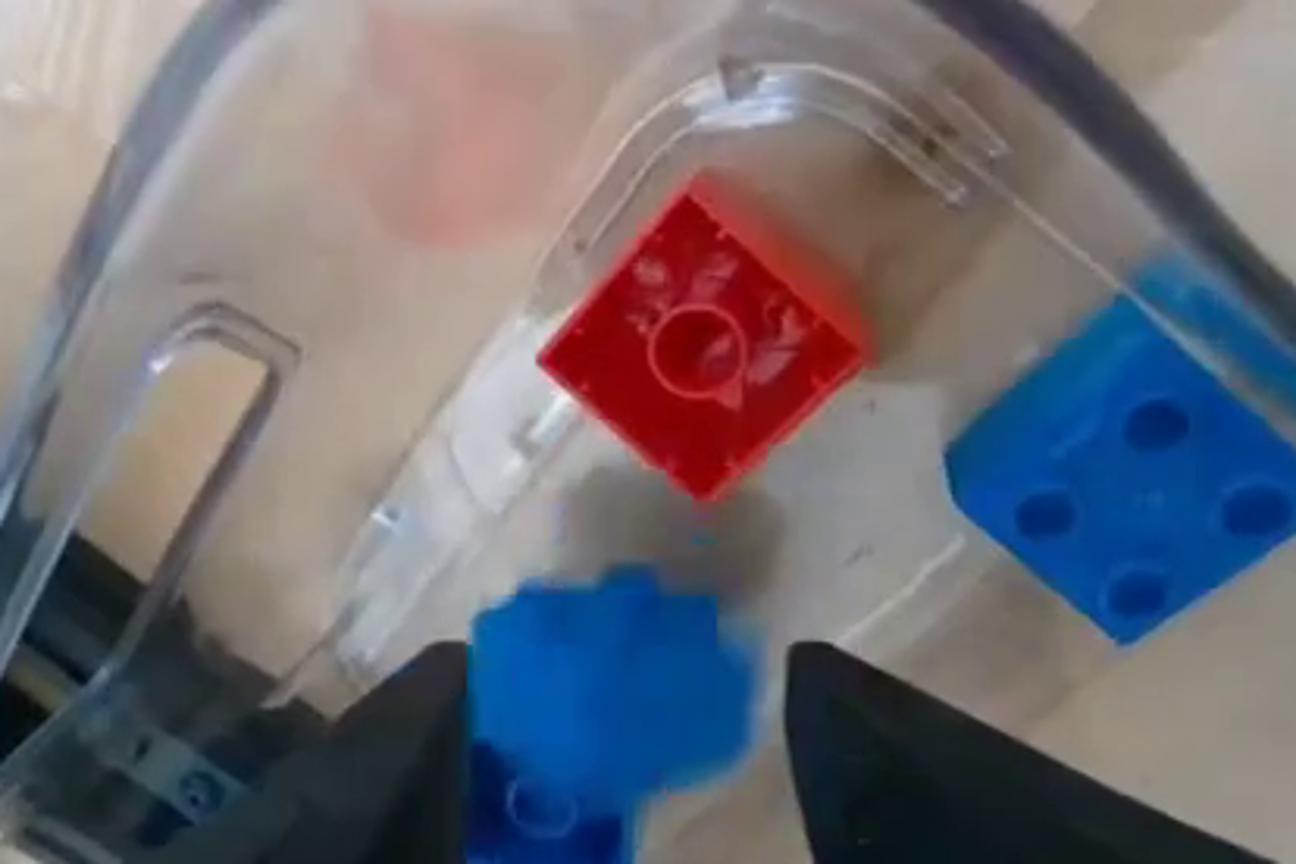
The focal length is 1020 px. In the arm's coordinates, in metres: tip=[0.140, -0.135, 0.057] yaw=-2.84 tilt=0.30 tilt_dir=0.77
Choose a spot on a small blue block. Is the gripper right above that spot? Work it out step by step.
Small blue block: at (1125, 474)
Spot straight below the gripper: (694, 452)
Offset right in the image ≈ 0.054 m
Offset up in the image ≈ 0.016 m, ignoring height (the point only appears below the landing spot because of the viewpoint)
Image right, in the arm's axes = (cos(yaw), sin(yaw)) = (cos(-2.84), sin(-2.84)) = (-0.955, -0.297)
Image up, in the arm's axes = (-sin(yaw), cos(yaw)) = (0.297, -0.955)
Move = offset right × image right + offset up × image up = 0.054 × (-0.955, -0.297) + 0.016 × (0.297, -0.955) = (-0.047, -0.031) m
New position = tip + move = (0.140, -0.135) + (-0.047, -0.031) = (0.093, -0.166) m
Length of the move = √((-0.047)² + (-0.031)²) = 0.056 m
Lined up (within 0.02 m)? 0.056 ≥ 0.02, so no
